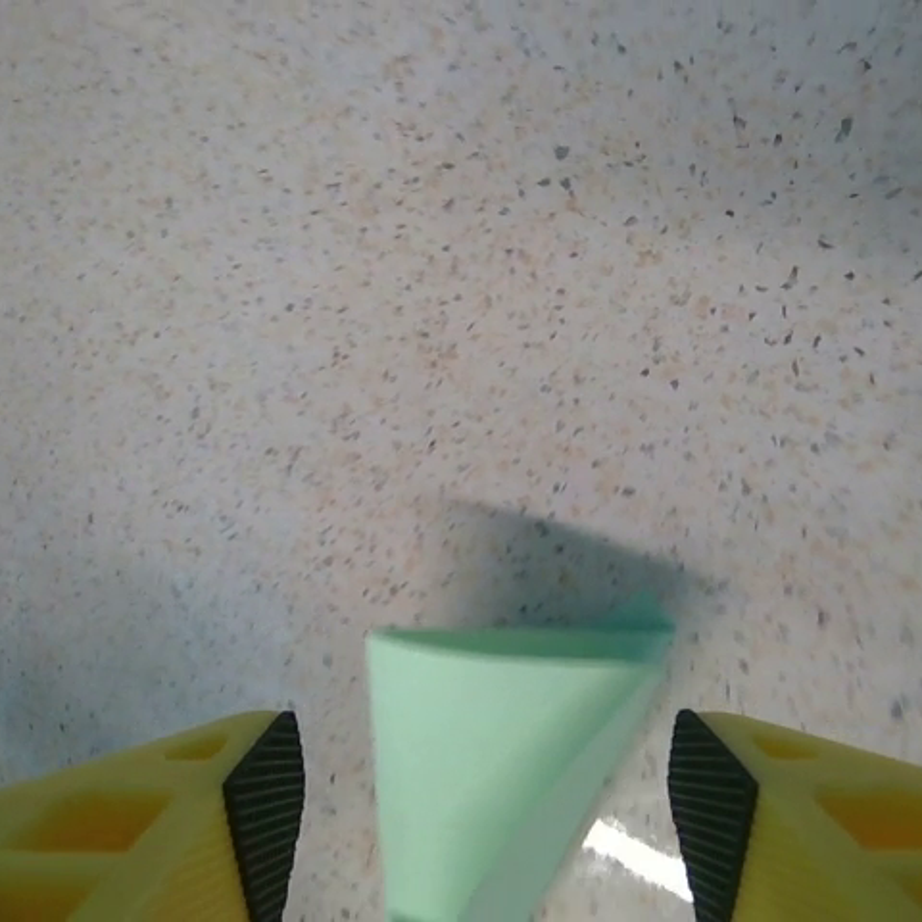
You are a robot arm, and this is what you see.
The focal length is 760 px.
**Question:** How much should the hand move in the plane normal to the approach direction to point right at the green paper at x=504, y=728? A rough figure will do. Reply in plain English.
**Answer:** Move 1 centimeter to the right and 7 centimeters down.

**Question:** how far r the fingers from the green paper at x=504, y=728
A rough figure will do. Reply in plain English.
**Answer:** approx 10 centimeters

